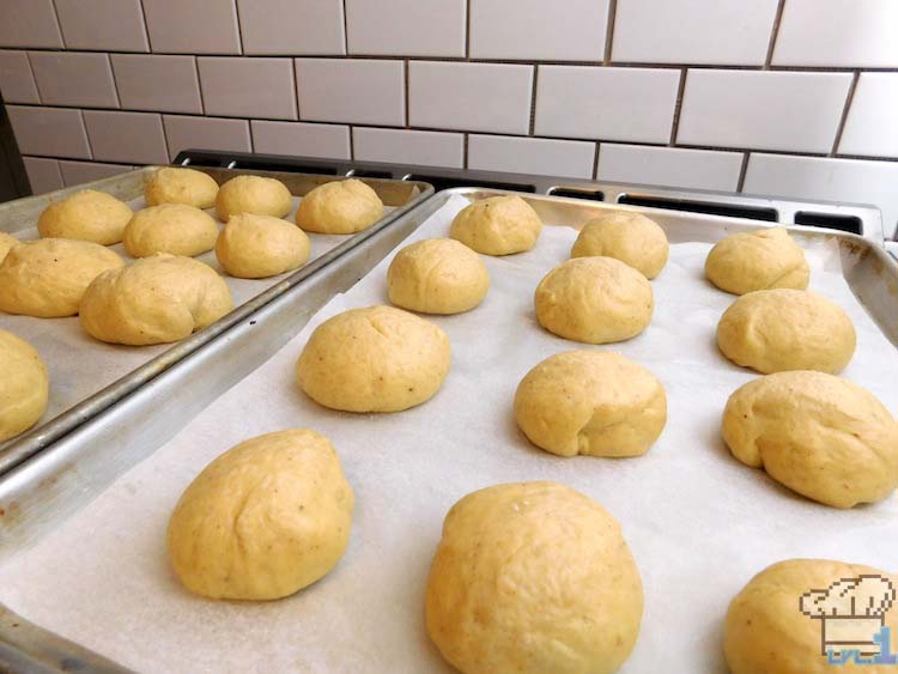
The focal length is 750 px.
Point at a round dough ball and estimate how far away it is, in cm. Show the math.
Location: (264, 520)
Opposite edges: (180, 577), (338, 465)
Span in pixels = sqrt((338 - 180)^2 + (577 - 465)^2) = 194 px
Real span: about 7.3 cm
Depth = focal length * real span / span in pixels = 750 * 7.3 / 194 = 28.2 cm
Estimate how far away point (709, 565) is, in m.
0.294
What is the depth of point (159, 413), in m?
0.347
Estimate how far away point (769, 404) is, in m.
0.343
